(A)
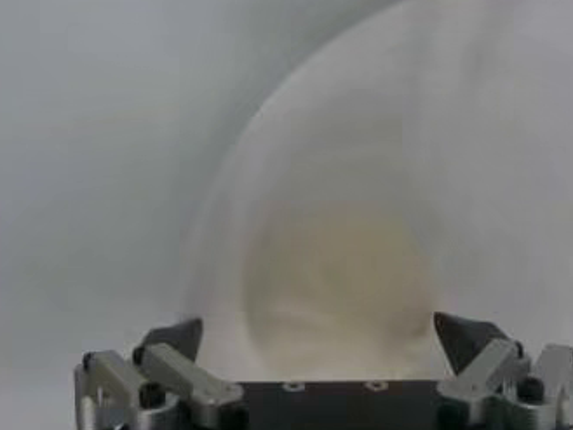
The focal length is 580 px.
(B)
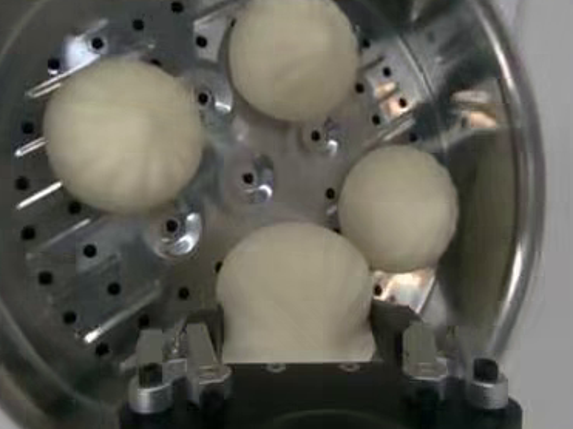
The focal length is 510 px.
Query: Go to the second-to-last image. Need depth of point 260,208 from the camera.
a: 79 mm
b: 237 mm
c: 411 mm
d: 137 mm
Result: b
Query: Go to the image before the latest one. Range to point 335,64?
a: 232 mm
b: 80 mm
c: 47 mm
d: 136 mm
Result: a
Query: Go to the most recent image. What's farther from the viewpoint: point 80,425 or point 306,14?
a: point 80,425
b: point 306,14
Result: b
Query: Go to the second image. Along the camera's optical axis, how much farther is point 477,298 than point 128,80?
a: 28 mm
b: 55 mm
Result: b
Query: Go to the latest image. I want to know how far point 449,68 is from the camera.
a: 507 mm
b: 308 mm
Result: b
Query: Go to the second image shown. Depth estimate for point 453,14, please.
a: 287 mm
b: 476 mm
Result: a
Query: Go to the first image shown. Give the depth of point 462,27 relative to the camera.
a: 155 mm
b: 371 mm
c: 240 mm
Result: c
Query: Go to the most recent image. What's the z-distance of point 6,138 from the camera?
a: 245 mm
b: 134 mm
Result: a
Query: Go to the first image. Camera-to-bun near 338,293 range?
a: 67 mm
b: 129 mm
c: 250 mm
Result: c
